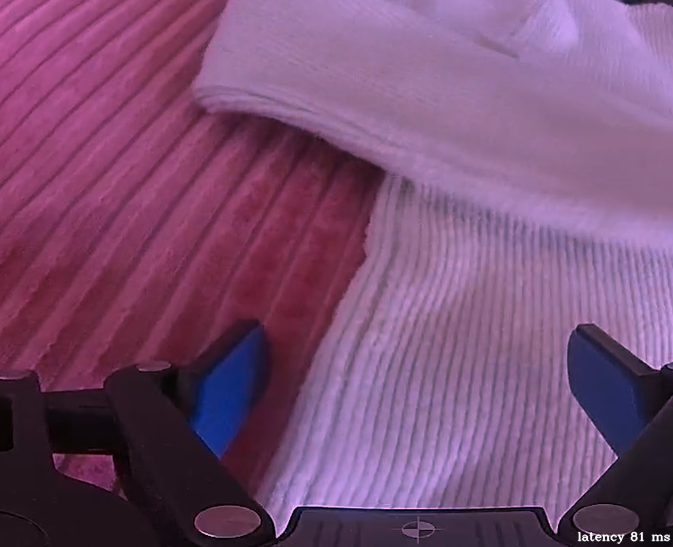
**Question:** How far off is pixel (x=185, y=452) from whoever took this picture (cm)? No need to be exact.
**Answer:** About 8 cm

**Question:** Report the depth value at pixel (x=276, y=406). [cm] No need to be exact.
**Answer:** About 16 cm

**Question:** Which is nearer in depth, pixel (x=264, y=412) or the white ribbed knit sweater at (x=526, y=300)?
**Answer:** Pixel (x=264, y=412)

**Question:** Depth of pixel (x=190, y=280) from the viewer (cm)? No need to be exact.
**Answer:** About 18 cm

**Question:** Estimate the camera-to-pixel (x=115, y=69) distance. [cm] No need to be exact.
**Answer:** About 22 cm

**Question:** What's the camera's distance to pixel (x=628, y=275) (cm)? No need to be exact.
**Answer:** About 21 cm

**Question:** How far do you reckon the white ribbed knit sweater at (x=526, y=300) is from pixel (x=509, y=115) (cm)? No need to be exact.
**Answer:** About 7 cm

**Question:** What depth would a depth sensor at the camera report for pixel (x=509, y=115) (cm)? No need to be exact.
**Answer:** About 22 cm

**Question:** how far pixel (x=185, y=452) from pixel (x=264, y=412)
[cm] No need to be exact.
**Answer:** About 8 cm

